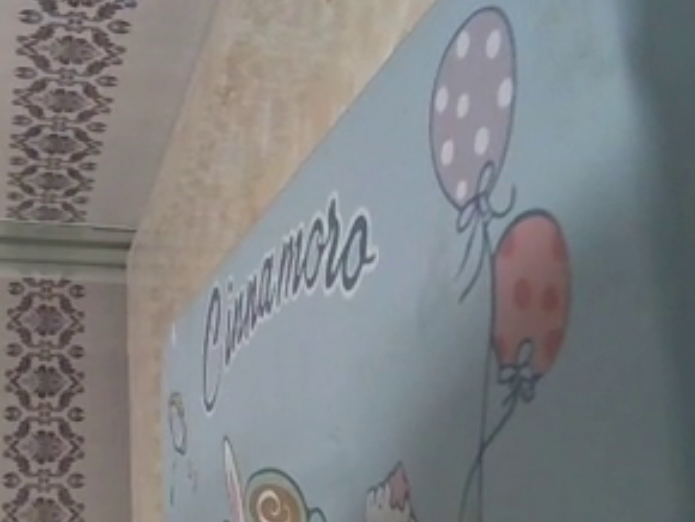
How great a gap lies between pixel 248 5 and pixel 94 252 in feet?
1.45

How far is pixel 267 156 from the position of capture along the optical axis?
16.61 inches

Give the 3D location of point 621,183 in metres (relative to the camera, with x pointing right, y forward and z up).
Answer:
(0.018, 0.068, 0.005)

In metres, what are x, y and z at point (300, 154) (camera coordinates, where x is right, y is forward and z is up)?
(-0.019, 0.378, 0.041)

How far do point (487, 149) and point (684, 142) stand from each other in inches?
0.76

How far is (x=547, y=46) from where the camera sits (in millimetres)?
77

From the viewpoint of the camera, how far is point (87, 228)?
853 mm

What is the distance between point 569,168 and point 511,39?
0.01 m

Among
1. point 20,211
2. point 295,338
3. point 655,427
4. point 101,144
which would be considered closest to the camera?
point 655,427

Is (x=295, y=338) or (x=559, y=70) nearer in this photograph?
(x=559, y=70)

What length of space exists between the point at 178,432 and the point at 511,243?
0.13 meters

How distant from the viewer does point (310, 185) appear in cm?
12.5

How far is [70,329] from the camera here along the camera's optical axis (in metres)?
0.84

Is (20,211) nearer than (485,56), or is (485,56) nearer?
(485,56)

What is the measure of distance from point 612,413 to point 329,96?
29.2cm

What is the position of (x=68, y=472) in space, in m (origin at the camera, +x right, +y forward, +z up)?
(-0.242, 0.785, -0.184)

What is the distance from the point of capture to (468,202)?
0.284 ft

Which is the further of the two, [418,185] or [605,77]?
[418,185]

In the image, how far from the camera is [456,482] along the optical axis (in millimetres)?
85

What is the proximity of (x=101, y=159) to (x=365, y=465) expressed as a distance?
682 millimetres

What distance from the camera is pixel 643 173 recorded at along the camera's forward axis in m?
0.07

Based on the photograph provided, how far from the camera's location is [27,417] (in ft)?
2.60

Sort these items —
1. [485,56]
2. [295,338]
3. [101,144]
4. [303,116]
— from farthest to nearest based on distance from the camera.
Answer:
[101,144] → [303,116] → [295,338] → [485,56]
